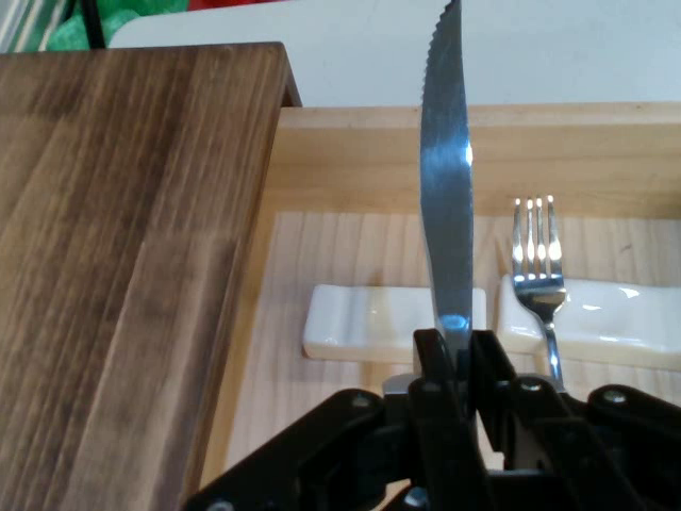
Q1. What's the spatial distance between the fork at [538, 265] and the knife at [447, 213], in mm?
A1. 214 mm.

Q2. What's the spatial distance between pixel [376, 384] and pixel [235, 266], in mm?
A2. 125 mm.

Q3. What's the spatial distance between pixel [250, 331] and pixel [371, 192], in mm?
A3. 119 mm.

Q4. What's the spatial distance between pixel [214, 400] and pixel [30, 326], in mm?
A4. 98 mm.

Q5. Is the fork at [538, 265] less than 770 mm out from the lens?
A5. Yep.

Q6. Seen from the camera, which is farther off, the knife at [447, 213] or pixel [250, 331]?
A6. Pixel [250, 331].

